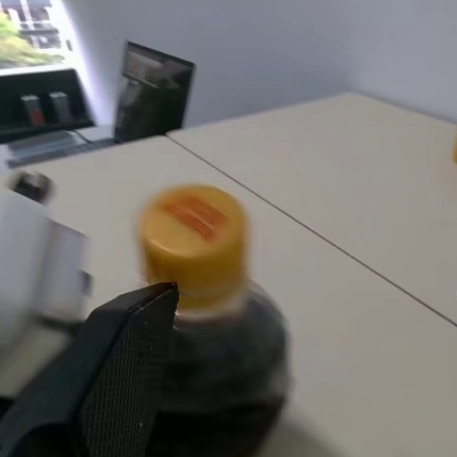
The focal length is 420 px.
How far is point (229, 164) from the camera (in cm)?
53.4
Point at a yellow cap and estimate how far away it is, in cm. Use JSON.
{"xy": [194, 226], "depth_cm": 11.6}
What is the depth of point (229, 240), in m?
0.114
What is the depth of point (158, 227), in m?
0.115
